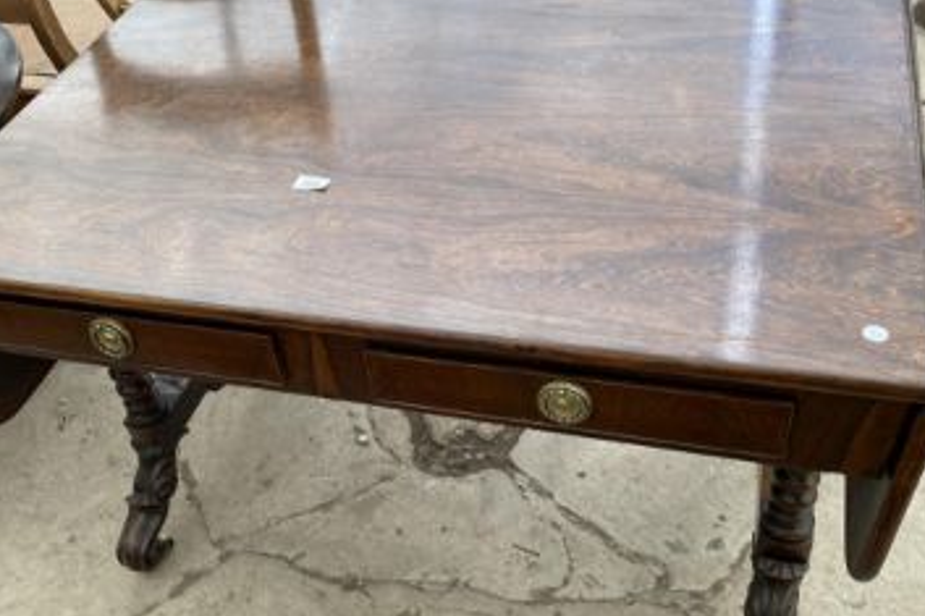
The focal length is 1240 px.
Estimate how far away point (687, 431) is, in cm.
107.3
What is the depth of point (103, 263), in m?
1.135
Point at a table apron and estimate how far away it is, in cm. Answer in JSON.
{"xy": [386, 376], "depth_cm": 112.6}
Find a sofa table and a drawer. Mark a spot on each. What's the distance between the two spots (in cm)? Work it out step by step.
Sofa table: at (478, 218), depth ≈ 113.4 cm
Drawer: at (585, 402), depth ≈ 107.1 cm
Offset across the image ≈ 18.8 cm
Depth offset = 113.4 - 107.1 = 6.3 cm
Distance = √(offset across the image² + depth offset²) = √(18.8² + 6.3²) = 19.8 cm
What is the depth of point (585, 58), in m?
1.320
